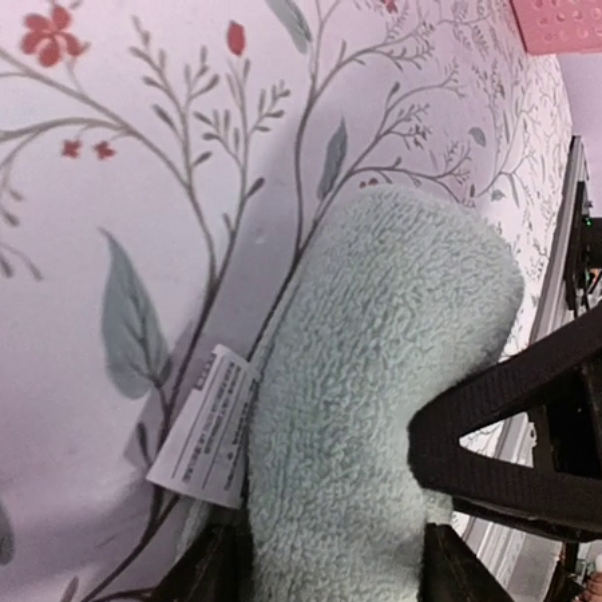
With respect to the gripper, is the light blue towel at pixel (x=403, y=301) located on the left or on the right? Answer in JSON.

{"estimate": "right"}

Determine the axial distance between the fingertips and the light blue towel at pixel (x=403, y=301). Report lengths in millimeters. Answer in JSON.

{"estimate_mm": 21}

